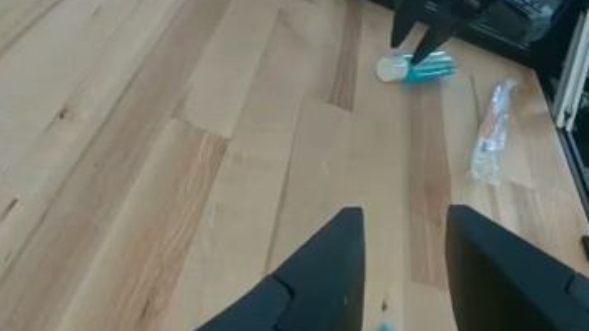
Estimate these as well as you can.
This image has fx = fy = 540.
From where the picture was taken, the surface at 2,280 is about 27.6 cm away.
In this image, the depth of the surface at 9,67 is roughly 36.8 cm.
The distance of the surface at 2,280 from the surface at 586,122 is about 65.1 cm.
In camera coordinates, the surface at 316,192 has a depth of 37.8 cm.
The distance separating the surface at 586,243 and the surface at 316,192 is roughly 23.6 cm.
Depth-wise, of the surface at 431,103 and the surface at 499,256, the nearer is the surface at 499,256.
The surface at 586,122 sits 65.7 cm from the camera.
